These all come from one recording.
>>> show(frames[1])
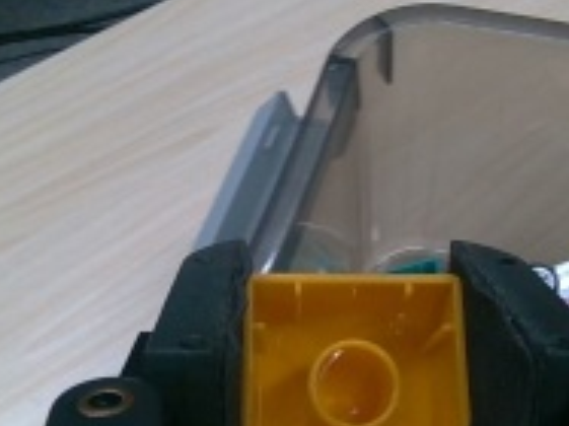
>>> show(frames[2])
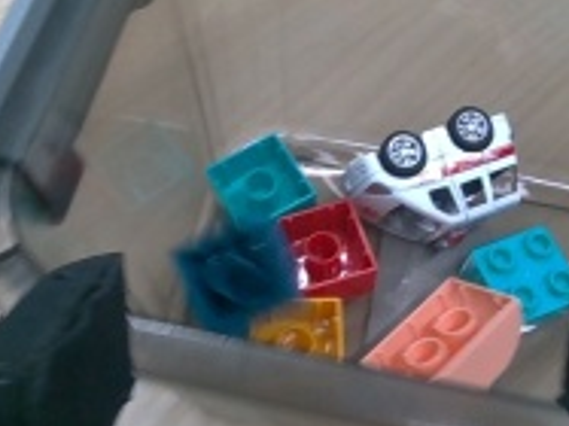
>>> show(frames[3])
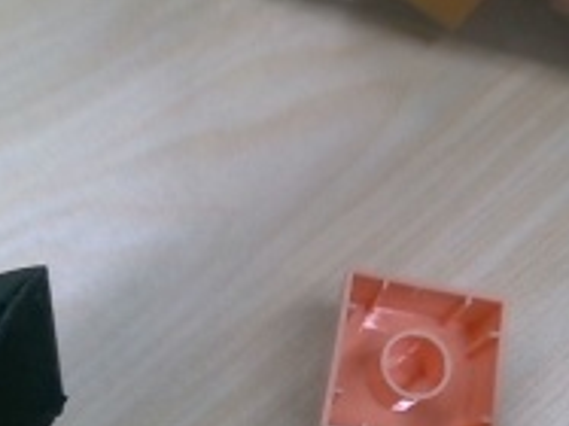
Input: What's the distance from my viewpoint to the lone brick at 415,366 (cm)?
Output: 12.6 centimetres
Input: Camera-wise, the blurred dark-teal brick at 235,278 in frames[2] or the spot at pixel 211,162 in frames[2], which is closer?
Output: The blurred dark-teal brick at 235,278 in frames[2]
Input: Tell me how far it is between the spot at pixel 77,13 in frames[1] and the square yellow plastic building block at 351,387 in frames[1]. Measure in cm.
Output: 145.7 centimetres
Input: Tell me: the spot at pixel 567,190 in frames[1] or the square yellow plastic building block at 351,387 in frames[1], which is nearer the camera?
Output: The square yellow plastic building block at 351,387 in frames[1]
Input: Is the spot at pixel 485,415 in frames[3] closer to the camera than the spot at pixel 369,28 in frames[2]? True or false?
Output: True
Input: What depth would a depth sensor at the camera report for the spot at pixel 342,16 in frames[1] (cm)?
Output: 42.8 centimetres
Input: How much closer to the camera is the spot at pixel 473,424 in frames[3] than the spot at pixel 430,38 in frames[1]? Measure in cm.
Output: 11.4 centimetres
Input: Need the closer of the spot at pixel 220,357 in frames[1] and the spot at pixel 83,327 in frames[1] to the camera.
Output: The spot at pixel 220,357 in frames[1]
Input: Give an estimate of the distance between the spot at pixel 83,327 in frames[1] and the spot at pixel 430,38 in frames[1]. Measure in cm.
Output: 20.6 centimetres
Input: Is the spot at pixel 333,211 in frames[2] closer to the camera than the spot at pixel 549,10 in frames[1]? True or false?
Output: True
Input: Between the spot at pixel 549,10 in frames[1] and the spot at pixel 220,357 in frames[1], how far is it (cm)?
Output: 40.7 centimetres
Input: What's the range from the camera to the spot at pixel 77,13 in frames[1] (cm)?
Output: 141.3 centimetres
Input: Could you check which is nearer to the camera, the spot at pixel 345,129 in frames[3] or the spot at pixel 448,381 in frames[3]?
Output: The spot at pixel 448,381 in frames[3]
